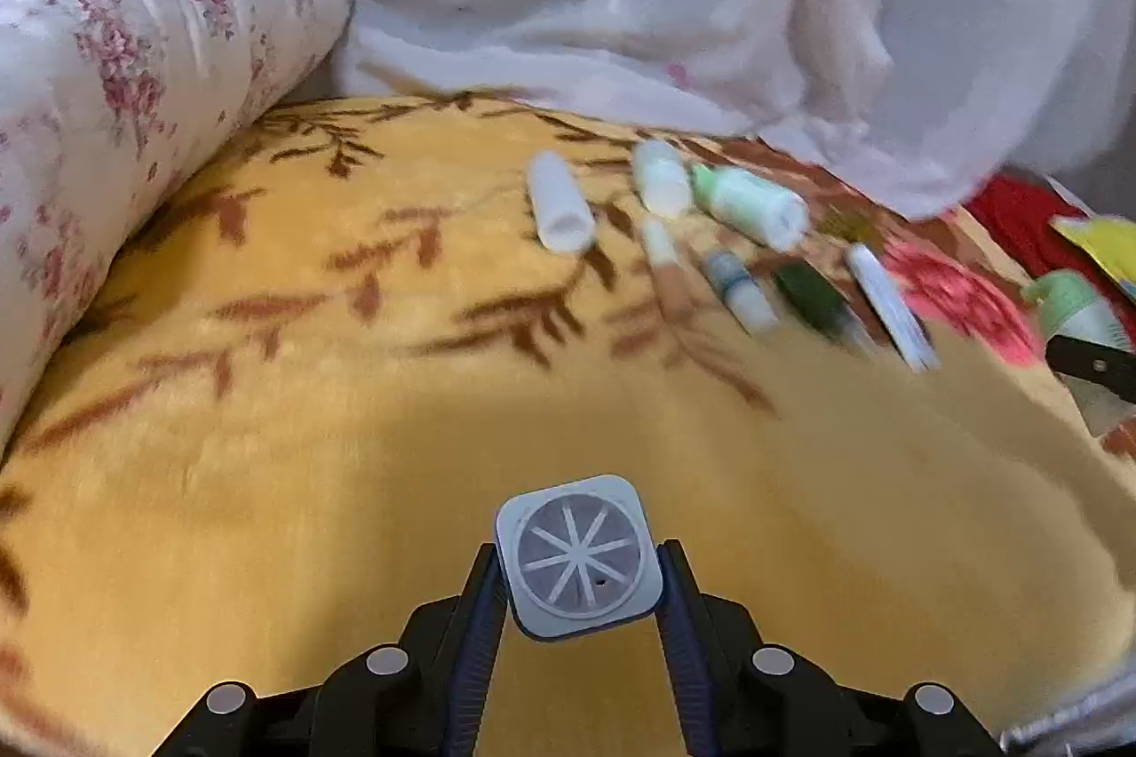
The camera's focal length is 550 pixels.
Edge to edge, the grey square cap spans 31 mm.
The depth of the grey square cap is 109 mm.
